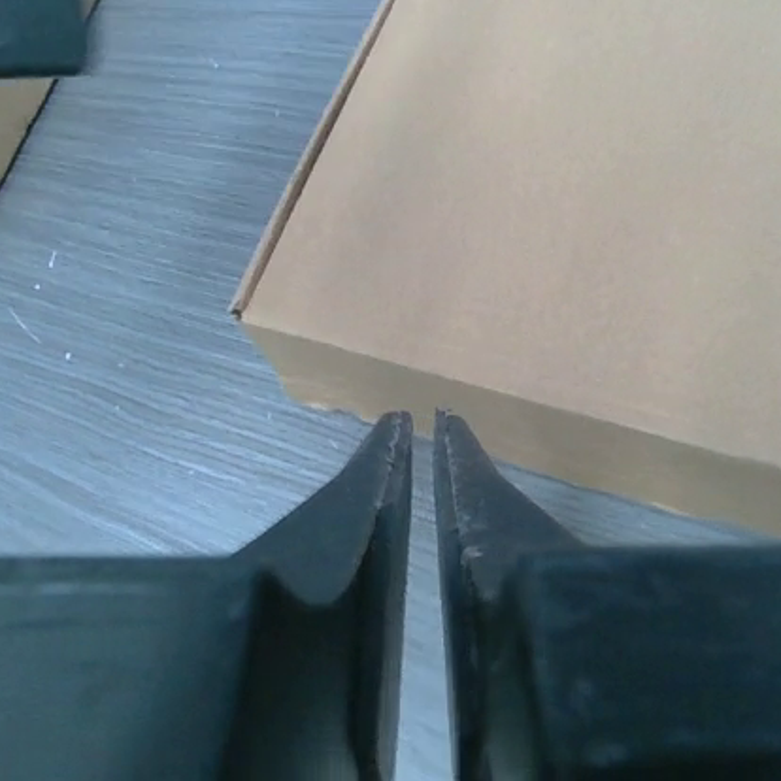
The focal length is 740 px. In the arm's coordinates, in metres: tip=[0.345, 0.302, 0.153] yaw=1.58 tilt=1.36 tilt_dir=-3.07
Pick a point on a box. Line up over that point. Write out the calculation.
Box: at (691, 223)
Where the gripper would land: (499, 514)
Error right in the image: about 0.067 m
Error up in the image: about 0.084 m
Image right, in the arm's axes = (cos(yaw), sin(yaw)) = (cos(1.58), sin(1.58)) = (-0.009, 1.000)
Image up, in the arm's axes = (-sin(yaw), cos(yaw)) = (-1.000, -0.009)
Move = error right * image right + error up * image up = 0.067 * (-0.009, 1.000) + 0.084 * (-1.000, -0.009) = (-0.085, 0.066) m
Goal = tip + move = (0.345, 0.302) + (-0.085, 0.066) = (0.260, 0.368) m
Length of the move = sqrt((-0.085)^2 + 0.066^2) = 0.108 m
Lined up before moving (within 0.02 m)? 0.108 >= 0.02, so no
